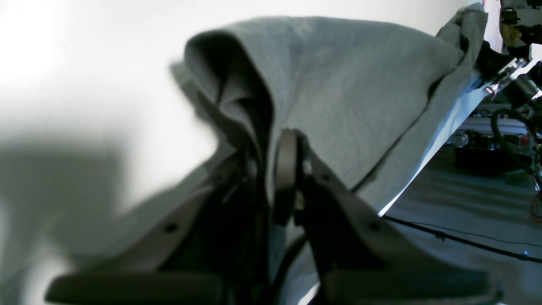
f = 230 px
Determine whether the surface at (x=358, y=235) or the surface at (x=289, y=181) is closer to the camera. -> the surface at (x=358, y=235)
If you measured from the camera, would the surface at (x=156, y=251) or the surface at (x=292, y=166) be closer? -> the surface at (x=156, y=251)
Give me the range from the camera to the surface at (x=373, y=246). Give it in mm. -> 59 millimetres
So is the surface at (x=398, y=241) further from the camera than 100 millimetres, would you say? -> no
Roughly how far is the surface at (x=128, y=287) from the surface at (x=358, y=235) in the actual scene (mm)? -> 54 millimetres
